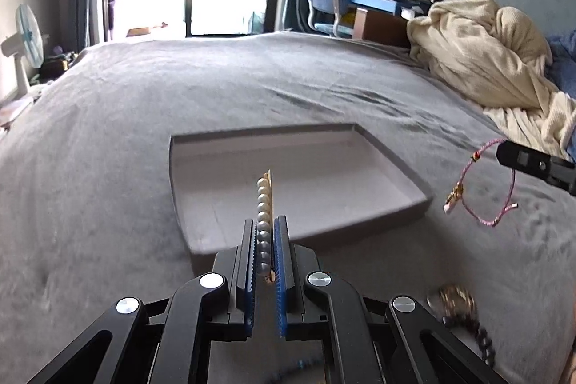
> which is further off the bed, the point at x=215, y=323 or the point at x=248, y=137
the point at x=215, y=323
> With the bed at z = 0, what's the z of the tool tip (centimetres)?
11.2 centimetres
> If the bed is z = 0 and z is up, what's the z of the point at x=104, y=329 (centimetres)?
14.3 centimetres
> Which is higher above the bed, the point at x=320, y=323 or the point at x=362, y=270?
the point at x=320, y=323
